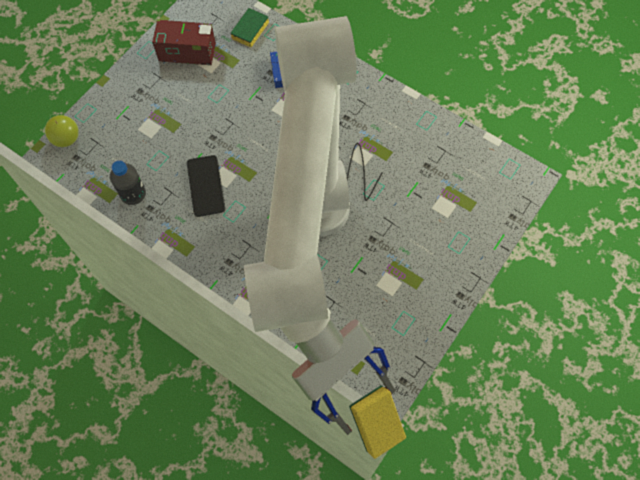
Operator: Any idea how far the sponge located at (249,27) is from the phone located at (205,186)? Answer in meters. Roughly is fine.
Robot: The distance is about 0.4 meters.
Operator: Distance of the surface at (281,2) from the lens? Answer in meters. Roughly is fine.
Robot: That's 2.9 meters.
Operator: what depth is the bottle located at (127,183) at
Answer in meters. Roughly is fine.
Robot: That's 1.6 meters.
